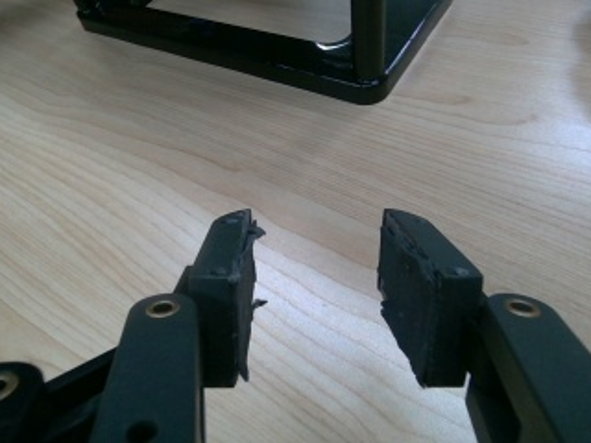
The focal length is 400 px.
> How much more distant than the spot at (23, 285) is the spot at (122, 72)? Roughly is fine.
3 in
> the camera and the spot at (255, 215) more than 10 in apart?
no
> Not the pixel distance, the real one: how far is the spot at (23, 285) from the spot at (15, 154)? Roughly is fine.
4 in
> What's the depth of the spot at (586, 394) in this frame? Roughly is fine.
2 in
